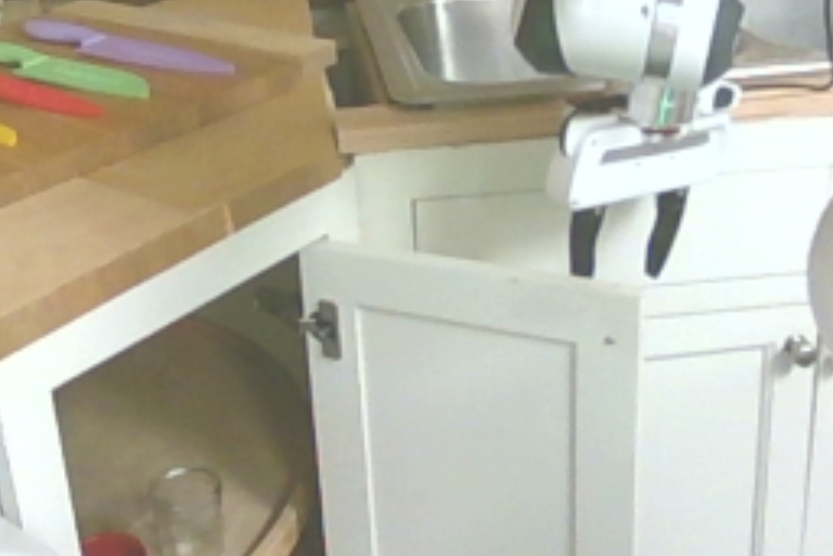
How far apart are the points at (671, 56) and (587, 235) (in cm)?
22.4
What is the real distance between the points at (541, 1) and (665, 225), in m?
0.320
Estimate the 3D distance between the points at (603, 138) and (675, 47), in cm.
13.8
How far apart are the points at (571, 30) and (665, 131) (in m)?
0.178
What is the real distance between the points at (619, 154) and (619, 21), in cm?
17.1
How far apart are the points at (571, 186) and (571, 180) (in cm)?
0.6
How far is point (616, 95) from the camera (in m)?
1.123
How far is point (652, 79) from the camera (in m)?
1.019
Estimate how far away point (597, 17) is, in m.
1.000
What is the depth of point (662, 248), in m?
1.217
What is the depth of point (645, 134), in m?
1.129
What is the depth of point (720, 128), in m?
1.182
